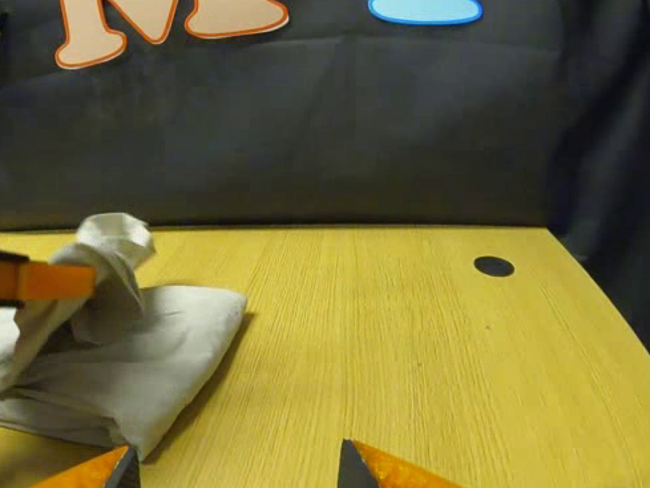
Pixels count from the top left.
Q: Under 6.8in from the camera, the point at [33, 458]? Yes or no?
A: no
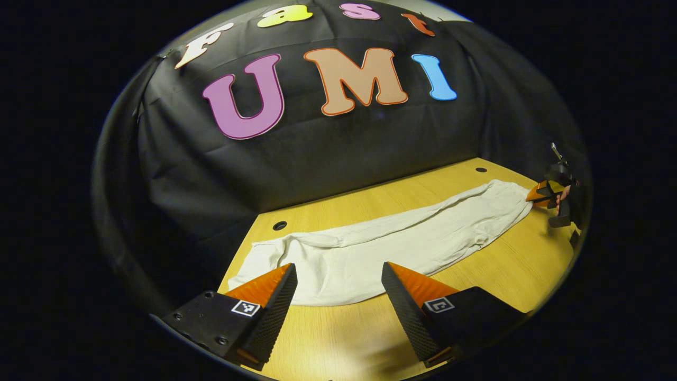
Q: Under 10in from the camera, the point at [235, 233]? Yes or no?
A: no
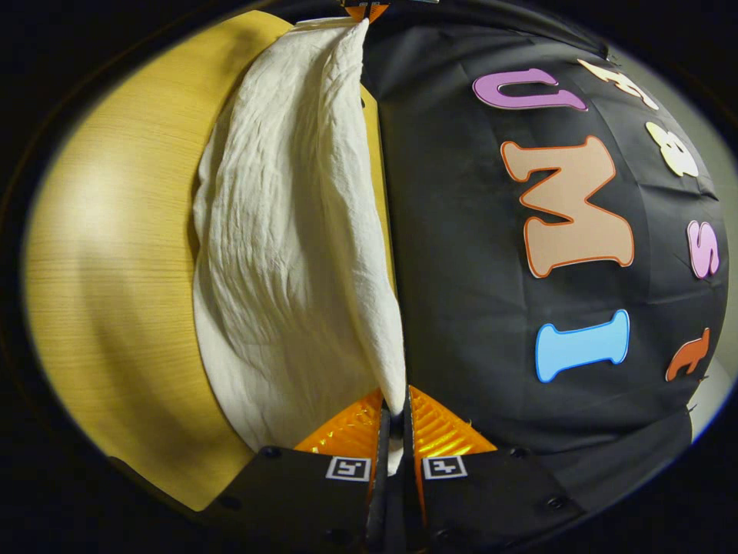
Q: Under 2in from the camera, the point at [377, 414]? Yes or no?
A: no
